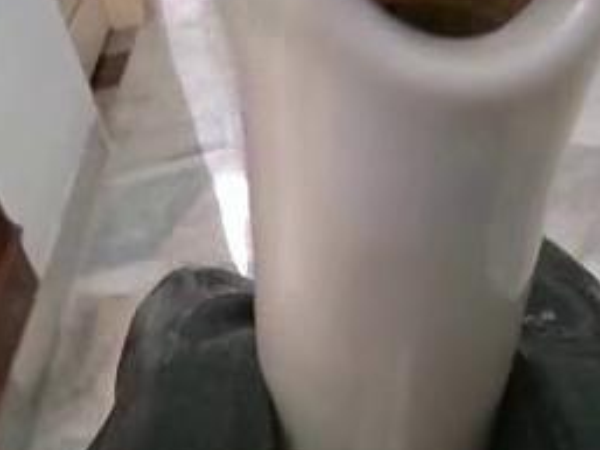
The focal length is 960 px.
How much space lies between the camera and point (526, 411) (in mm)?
75

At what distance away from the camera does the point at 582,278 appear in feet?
0.31

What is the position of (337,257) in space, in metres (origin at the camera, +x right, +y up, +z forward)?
(0.002, -0.002, 0.064)

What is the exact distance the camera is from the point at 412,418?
72mm

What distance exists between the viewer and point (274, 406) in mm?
75

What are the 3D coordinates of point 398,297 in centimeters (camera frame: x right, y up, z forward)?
(0.7, -0.5, 6.6)

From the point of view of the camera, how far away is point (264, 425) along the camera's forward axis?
0.07 m

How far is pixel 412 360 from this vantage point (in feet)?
0.23

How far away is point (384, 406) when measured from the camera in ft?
0.23

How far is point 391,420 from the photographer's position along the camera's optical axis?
72mm

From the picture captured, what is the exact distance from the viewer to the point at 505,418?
0.08m

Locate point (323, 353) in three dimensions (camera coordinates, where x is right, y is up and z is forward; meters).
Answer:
(0.002, -0.009, 0.069)
